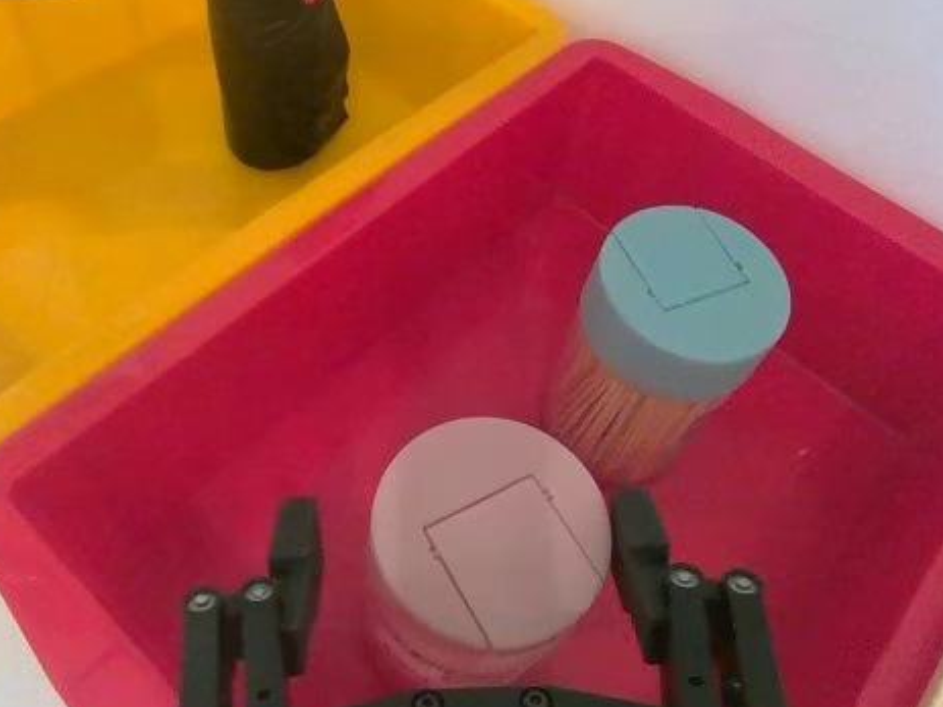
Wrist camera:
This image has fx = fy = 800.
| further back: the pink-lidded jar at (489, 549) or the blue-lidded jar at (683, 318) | The blue-lidded jar. |
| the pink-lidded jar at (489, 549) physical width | 5 cm. |
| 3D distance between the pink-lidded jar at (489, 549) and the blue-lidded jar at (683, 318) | 8 cm. |
